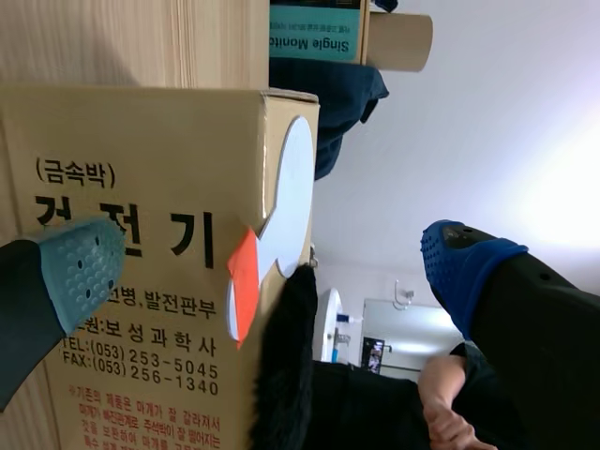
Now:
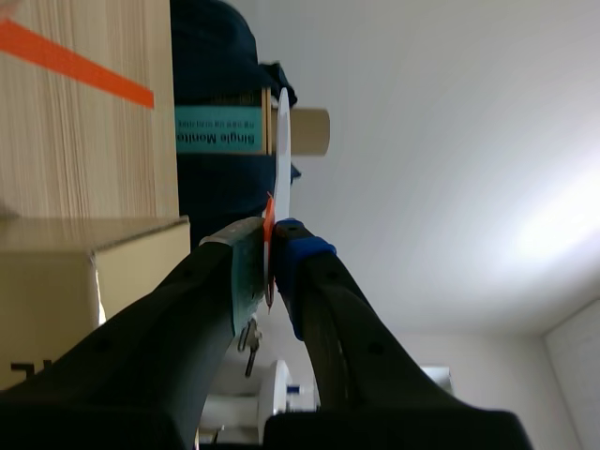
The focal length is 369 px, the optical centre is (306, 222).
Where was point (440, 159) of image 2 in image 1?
[538, 91]
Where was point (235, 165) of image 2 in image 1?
[328, 74]
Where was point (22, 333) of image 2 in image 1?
[189, 174]
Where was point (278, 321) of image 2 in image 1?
[334, 252]
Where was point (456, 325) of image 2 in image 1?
hidden
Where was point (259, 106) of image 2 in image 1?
[357, 9]
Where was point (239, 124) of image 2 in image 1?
[334, 28]
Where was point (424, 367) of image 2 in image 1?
hidden
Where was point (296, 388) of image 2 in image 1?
[346, 317]
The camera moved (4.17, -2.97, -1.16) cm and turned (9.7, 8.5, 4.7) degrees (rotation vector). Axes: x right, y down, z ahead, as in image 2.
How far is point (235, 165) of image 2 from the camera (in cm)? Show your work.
In image 1: (328, 74)
Lens distortion: small
With the camera's turn undone = (328, 74) rotated by (-9.7, -8.5, -4.7) degrees = (264, 143)
Shift in x = 264 - 235 = 29 px
Pixels from centre = 264 - 306 = -42 px
Depth = (focal length * move right - pixels from centre * move ahead) / shift = (369 * 4.17 - (-42) * (-1.16)) / 29 = (1538.73 - 48.72) / 29 = 1490.01 / 29 = 51.4 cm
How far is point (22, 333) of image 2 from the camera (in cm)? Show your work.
In image 1: (189, 174)
Lens distortion: small
With the camera's turn undone = (189, 174) rotated by (-9.7, -8.5, -4.7) degrees = (125, 248)
Shift in x = 125 - 22 = 103 px
Pixels from centre = 125 - 306 = -181 px
Depth = (focal length * move right - pixels from centre * move ahead) / shift = (369 * 4.17 - (-181) * (-1.16)) / 103 = (1538.73 - 209.96) / 103 = 1328.77 / 103 = 12.9 cm
